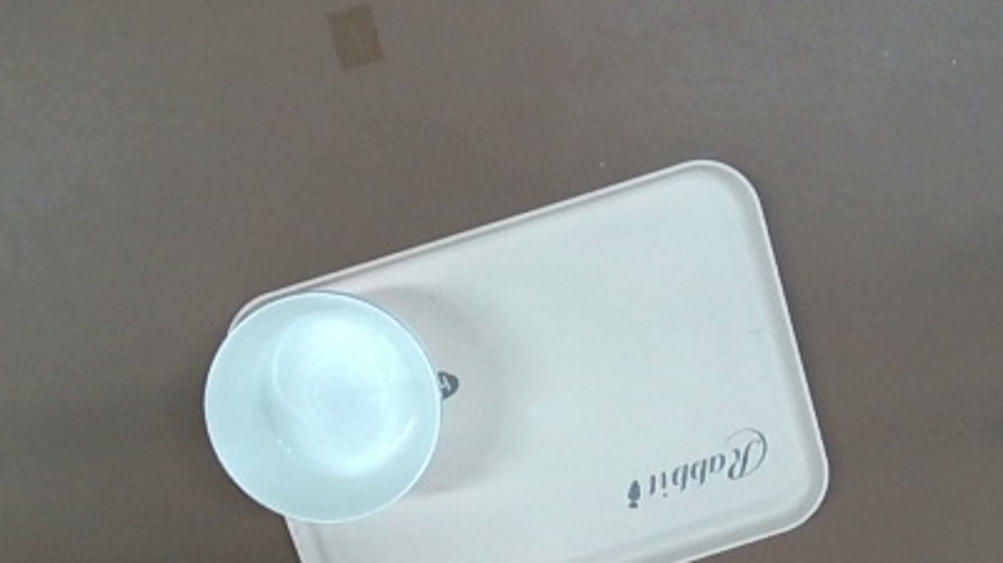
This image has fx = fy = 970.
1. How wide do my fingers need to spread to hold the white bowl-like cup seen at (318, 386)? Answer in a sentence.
The physical width of the white bowl-like cup seen at (318, 386) comes out to 11.8 cm.
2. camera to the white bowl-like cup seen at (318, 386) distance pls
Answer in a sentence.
Measured from the camera, the white bowl-like cup seen at (318, 386) is 52.8 cm away.
